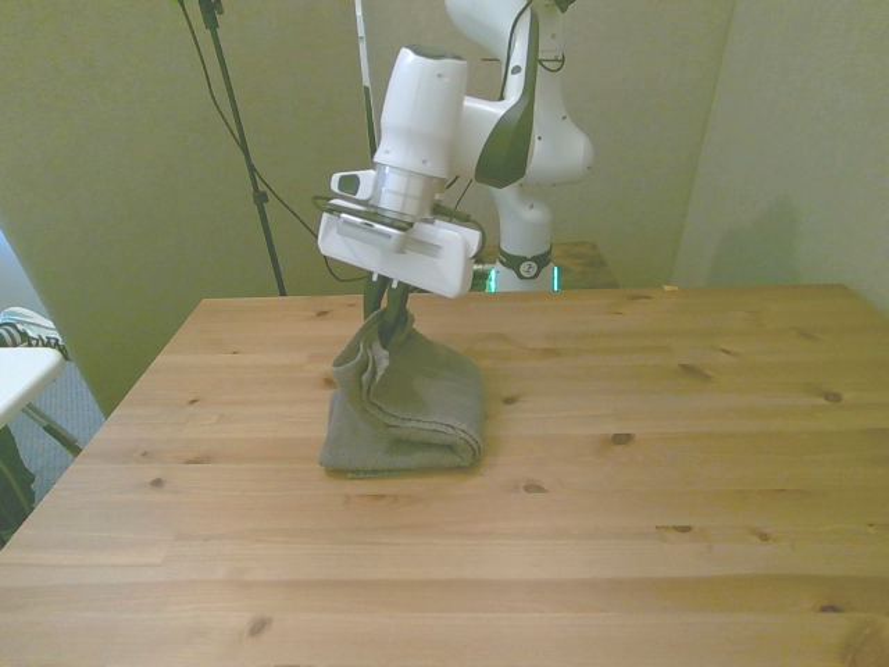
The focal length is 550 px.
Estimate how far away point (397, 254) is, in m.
0.64
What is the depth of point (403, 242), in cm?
63.5
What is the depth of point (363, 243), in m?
0.65
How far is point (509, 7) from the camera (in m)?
0.70
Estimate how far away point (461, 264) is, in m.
0.61
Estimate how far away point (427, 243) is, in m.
0.62
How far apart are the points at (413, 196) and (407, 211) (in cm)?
1.8
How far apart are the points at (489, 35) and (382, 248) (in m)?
0.34
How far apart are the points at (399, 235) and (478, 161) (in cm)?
13.4
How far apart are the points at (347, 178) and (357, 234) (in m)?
0.07
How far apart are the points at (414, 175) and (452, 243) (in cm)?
8.3
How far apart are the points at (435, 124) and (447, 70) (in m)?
0.05
